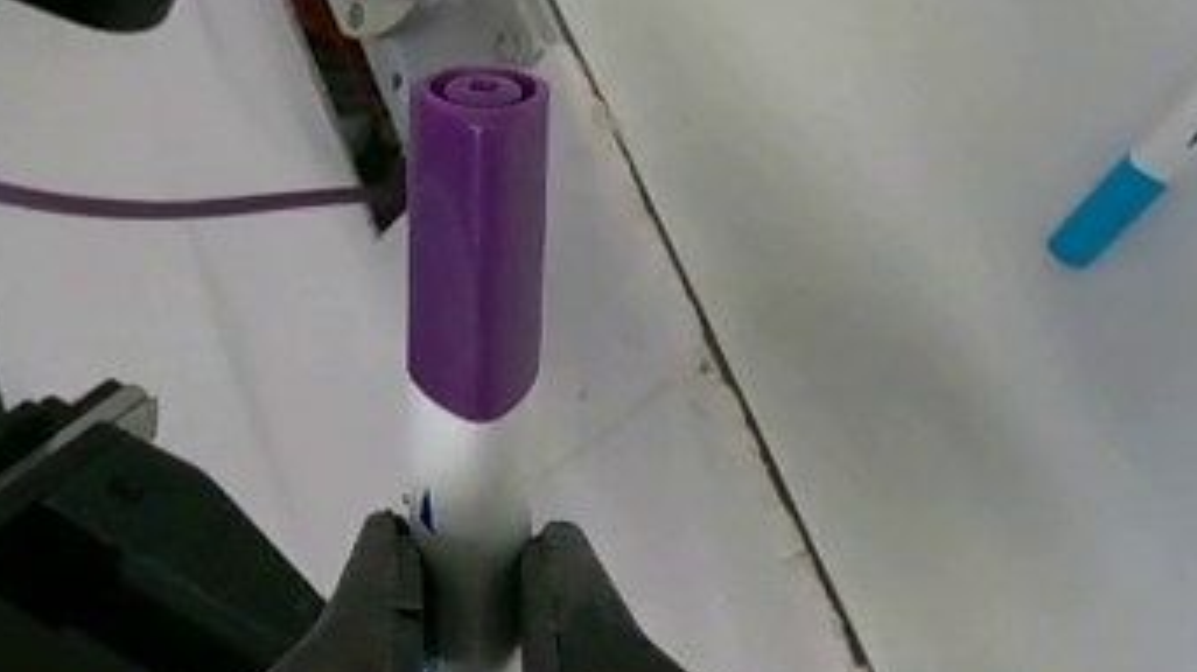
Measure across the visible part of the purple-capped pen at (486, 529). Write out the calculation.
Physical size ≈ 1.1 cm
Edges: (414, 528), (530, 531)
Size in pixels = √((530 − 414)² + (531 − 528)²) = 116 px
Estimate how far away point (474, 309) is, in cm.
11.7
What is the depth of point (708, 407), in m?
0.437
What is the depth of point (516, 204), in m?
0.113
